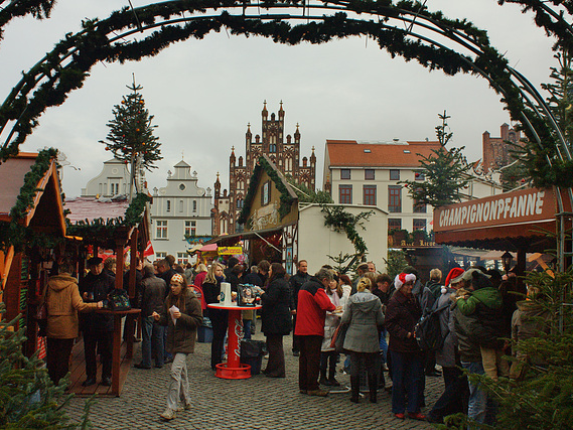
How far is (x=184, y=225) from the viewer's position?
5853cm

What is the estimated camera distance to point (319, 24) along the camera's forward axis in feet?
19.2

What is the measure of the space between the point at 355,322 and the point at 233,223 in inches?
2668

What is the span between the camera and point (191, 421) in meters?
6.72

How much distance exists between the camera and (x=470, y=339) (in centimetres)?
616

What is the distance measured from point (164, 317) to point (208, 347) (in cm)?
338

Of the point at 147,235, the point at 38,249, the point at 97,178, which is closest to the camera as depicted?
the point at 38,249

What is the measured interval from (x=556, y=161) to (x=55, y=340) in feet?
19.5

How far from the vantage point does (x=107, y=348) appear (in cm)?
830

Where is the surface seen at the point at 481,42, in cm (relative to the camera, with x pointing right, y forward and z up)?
(186, 568, 164)

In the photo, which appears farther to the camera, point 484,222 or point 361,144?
point 361,144

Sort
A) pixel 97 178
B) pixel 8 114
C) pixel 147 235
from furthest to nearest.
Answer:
pixel 97 178
pixel 147 235
pixel 8 114

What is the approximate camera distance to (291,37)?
5.91 m

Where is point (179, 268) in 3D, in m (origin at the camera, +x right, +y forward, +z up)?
(-2.78, 15.32, -1.39)

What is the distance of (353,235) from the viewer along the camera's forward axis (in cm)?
2105

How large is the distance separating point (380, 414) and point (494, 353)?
1.80 metres

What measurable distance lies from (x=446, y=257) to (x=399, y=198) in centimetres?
3640

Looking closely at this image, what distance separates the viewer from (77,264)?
12.6m

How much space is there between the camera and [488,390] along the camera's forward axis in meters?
4.16

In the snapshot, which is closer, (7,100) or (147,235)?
(7,100)

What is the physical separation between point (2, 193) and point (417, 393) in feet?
16.7

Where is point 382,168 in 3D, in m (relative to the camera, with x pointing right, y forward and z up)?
(9.50, 58.99, 4.60)

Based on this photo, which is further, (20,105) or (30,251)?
(30,251)
